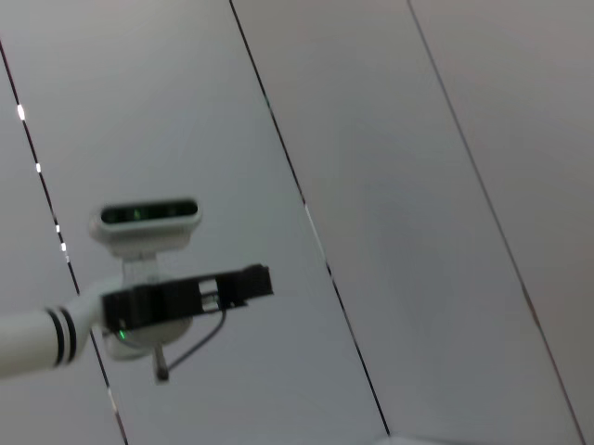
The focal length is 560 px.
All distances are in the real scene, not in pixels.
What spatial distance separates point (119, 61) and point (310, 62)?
0.329 m

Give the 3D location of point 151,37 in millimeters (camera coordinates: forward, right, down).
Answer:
(981, -262, -324)

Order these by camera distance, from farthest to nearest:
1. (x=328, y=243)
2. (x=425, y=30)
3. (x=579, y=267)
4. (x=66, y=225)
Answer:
(x=328, y=243)
(x=66, y=225)
(x=425, y=30)
(x=579, y=267)

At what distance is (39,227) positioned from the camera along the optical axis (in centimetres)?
85.3

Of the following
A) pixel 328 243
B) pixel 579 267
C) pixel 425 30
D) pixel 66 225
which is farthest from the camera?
pixel 328 243

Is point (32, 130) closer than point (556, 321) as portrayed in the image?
No

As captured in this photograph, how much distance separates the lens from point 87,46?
94.2cm

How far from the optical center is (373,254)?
87.2 cm

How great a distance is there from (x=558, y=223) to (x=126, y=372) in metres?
0.628

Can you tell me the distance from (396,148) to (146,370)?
0.496 meters

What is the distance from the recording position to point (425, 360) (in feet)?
2.727

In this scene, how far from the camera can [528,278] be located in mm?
630

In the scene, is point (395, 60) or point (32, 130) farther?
point (32, 130)

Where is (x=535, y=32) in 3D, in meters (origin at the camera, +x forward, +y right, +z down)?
(0.549, 0.224, -0.185)

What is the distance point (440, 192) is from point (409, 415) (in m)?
0.400

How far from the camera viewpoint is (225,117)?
99.3cm

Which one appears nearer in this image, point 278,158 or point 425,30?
point 425,30

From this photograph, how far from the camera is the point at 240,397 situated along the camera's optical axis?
0.896 metres

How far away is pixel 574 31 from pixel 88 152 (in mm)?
706

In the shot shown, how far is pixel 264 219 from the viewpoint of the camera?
3.200ft

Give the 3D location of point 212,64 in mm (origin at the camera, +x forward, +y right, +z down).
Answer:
(1006, -162, -285)

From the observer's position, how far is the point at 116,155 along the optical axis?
3.001 ft

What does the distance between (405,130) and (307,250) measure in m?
0.330
